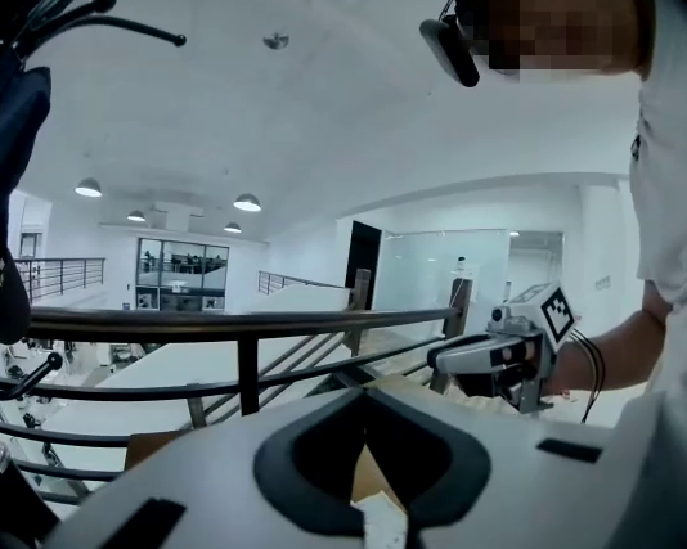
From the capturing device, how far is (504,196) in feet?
8.540

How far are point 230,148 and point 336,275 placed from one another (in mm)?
3062

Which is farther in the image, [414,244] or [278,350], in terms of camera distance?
[414,244]

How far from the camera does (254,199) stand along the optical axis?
133.07 inches

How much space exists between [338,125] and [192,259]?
573.8 cm

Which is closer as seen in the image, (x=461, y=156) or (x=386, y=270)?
(x=461, y=156)

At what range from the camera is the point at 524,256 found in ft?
12.271

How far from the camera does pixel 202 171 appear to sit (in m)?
3.507

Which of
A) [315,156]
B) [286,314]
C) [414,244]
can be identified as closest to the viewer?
[286,314]

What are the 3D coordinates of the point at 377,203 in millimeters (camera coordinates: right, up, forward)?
(443, 949, 2511)

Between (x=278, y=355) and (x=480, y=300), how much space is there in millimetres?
3309

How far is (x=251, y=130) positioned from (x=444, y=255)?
13.499 feet

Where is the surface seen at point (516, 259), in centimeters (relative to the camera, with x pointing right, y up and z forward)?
(435.0, 50.4, 388.8)

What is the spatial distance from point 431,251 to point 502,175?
2687 mm

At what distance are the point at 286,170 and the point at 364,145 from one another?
1.752 metres

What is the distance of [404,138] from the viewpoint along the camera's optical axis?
2.146 m

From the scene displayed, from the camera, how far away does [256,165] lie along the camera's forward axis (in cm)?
350.4

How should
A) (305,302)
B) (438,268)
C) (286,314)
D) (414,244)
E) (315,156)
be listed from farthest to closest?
(414,244)
(438,268)
(315,156)
(305,302)
(286,314)

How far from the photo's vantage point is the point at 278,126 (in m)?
2.623

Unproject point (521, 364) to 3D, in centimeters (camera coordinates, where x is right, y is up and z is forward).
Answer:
(21.4, -10.4, 16.4)

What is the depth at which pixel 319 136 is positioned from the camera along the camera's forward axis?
283.9 cm

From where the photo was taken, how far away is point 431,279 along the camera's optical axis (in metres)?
3.747

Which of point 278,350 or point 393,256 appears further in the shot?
point 393,256
